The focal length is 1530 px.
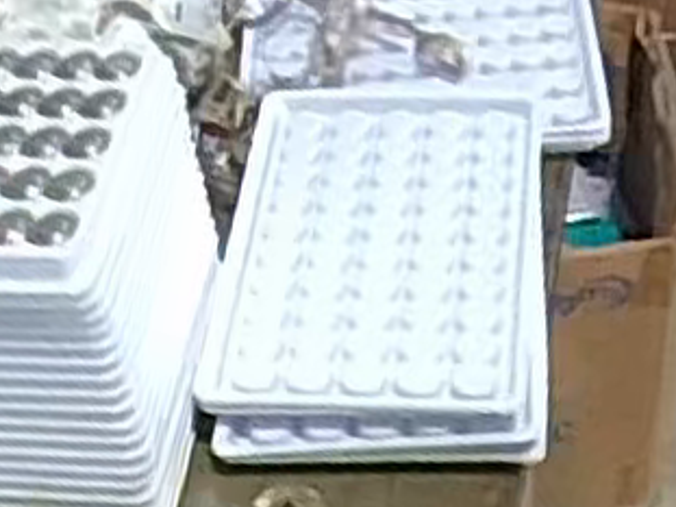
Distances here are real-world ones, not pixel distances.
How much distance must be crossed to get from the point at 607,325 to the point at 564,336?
32mm

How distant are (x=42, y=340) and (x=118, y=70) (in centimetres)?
8.1

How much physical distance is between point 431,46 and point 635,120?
0.729 meters

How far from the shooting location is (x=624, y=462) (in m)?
1.196

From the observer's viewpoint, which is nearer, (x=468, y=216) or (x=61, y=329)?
(x=61, y=329)

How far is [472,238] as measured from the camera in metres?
0.468

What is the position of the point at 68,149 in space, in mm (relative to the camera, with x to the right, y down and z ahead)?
(-70, -27, 398)

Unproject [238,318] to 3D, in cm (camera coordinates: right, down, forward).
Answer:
(-3.0, 1.9, 45.5)

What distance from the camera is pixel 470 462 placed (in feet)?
1.417

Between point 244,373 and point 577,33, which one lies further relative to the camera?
point 577,33

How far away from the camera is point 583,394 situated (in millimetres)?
1141

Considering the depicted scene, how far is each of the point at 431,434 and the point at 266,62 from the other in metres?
0.196

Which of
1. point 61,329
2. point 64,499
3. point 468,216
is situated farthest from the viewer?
point 468,216

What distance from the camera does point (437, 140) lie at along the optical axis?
49.9 centimetres

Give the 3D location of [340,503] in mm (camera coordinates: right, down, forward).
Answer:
(1, 70, 426)

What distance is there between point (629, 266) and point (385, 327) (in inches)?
24.85

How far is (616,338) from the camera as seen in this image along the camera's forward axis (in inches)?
43.41

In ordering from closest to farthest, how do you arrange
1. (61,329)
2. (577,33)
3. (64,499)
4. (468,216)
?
1. (61,329)
2. (64,499)
3. (468,216)
4. (577,33)

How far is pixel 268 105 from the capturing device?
0.517 metres

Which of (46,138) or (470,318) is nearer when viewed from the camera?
(46,138)

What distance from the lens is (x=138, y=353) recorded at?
0.393 meters

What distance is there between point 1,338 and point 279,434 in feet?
0.298

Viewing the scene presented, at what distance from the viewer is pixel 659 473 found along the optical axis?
1.217 m
